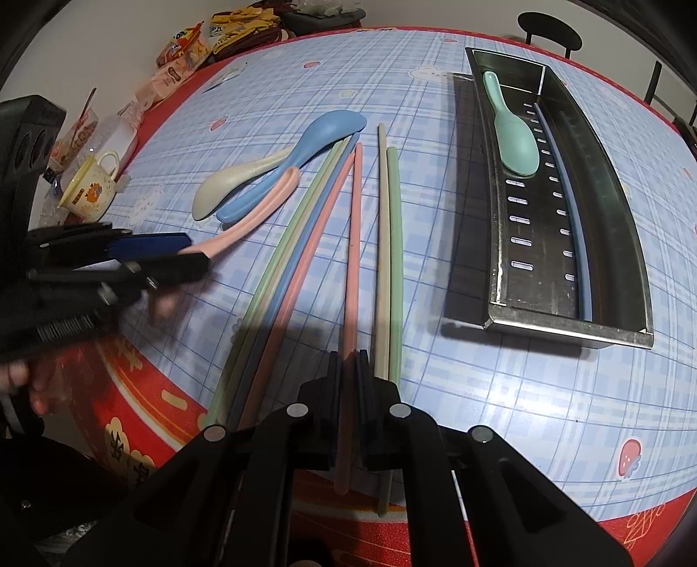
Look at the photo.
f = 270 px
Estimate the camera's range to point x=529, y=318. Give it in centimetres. ~8.2 cm
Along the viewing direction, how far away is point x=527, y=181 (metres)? ~0.144 m
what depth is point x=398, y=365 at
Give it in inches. ~4.9 in
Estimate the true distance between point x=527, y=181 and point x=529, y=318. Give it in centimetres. ~12.2 cm
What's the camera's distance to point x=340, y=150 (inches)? ~7.3 in
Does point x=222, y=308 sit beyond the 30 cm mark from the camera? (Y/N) N
